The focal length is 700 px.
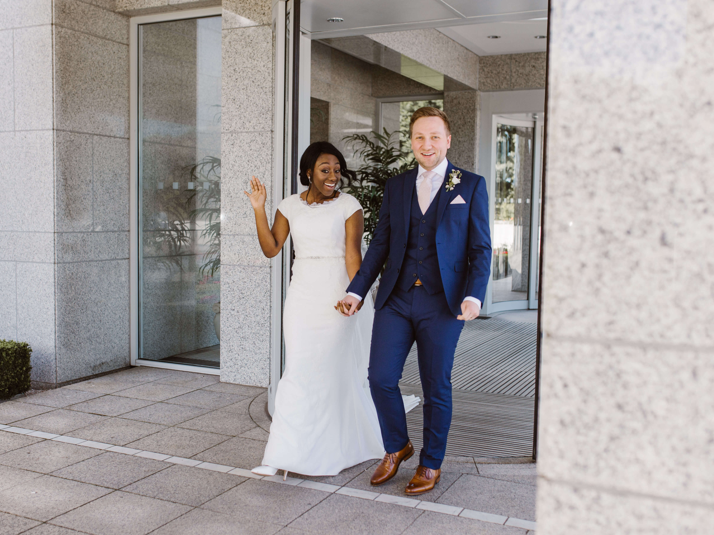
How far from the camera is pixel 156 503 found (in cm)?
322

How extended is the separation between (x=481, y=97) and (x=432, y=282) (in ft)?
23.3

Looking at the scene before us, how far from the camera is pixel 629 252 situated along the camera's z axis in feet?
3.63

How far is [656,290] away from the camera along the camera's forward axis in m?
1.10

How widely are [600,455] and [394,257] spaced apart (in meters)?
2.25

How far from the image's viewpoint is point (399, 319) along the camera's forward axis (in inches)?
132

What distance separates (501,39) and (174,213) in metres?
4.93

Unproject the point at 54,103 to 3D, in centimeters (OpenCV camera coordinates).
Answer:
(-235, -128, 540)

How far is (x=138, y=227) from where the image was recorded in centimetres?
619

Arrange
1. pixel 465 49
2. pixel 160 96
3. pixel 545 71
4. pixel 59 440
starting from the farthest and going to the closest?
1. pixel 465 49
2. pixel 160 96
3. pixel 545 71
4. pixel 59 440

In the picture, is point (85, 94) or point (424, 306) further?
point (85, 94)

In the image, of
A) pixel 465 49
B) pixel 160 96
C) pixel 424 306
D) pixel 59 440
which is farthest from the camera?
pixel 465 49

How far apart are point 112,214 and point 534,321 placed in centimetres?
604

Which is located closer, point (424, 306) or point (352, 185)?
point (424, 306)

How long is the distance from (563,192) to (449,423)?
236cm

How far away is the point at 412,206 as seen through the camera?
335 cm

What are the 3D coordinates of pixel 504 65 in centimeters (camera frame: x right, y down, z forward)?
(203, -278, 964)

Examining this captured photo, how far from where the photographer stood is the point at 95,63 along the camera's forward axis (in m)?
5.79

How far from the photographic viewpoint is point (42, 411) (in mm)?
4843

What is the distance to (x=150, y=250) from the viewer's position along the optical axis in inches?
245

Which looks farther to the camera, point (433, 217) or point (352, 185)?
point (352, 185)

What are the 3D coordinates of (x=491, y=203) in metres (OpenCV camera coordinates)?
(1.92, -0.92, 10.05)

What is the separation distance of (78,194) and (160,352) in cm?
159
